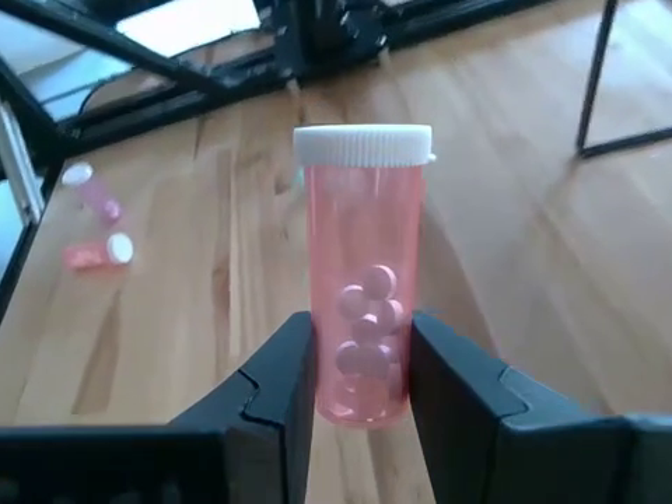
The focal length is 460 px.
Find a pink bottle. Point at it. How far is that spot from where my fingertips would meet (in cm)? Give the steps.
Where the fingertips would meet: at (363, 330), depth ≈ 10.9 cm
Pink bottle: at (361, 160), depth ≈ 8.4 cm
Ahead = object depth - fingertip depth = 8.4 - 10.9 = -2.5 cm
Right of the fingertips ≈ -0.3 cm
Down from the fingertips ≈ -3.6 cm
Distance = sqrt(ahead^2 + right^2 + down^2) = sqrt((-2.5)^2 + (-0.3)^2 + (-3.6)^2) = 4.4 cm
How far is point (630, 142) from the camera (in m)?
0.34
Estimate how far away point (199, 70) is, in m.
0.51
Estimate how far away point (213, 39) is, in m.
0.66
